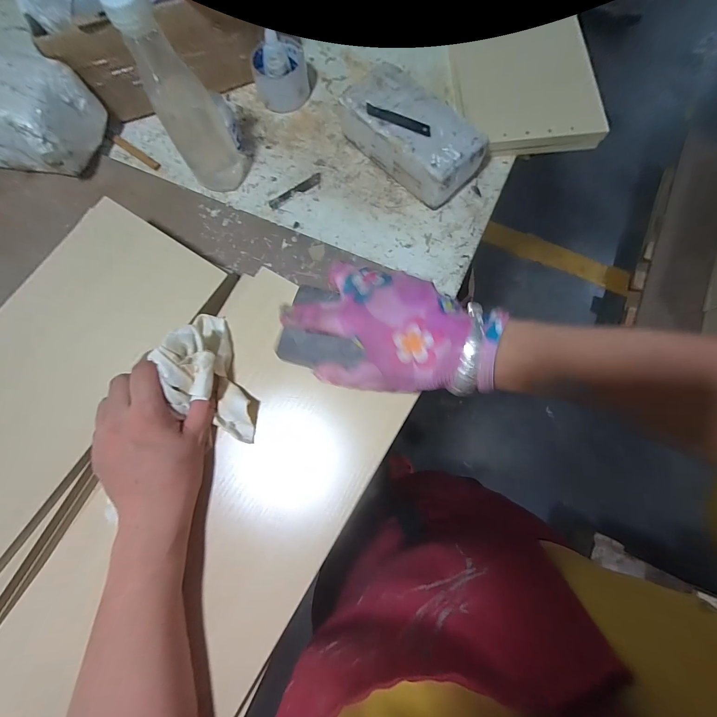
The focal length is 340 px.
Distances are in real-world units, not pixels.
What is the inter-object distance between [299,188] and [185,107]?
0.169 metres

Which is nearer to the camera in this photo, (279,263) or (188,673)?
(188,673)

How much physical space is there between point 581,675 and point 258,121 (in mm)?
714

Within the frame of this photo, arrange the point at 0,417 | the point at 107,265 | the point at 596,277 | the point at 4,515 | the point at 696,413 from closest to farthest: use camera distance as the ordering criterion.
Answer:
1. the point at 696,413
2. the point at 107,265
3. the point at 0,417
4. the point at 4,515
5. the point at 596,277

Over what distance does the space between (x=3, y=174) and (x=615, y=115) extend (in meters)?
2.703

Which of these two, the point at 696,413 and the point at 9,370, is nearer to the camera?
the point at 696,413

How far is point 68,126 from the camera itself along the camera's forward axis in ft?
1.529

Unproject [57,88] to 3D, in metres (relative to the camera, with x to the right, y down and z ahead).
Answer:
(-0.404, -0.362, 0.451)

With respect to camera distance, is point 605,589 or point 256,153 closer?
point 605,589

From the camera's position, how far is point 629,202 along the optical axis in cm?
152.3

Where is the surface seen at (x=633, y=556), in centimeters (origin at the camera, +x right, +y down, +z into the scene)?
(84.7, 60.9, 103.7)

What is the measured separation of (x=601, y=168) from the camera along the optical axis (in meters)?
1.579

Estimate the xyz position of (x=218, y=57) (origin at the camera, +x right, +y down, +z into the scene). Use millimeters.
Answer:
(-215, -463, 518)

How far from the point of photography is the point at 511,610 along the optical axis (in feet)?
0.599

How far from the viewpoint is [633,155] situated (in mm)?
1558

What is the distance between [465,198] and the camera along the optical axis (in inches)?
19.84

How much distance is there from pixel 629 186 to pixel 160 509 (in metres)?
2.069

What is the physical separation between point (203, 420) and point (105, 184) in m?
0.468

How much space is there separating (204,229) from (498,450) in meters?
1.190

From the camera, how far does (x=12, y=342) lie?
40.4 cm

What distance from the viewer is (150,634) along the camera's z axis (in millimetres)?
226

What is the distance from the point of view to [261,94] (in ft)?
1.793

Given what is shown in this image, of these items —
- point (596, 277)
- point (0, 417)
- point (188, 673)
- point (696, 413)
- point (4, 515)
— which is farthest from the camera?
point (596, 277)
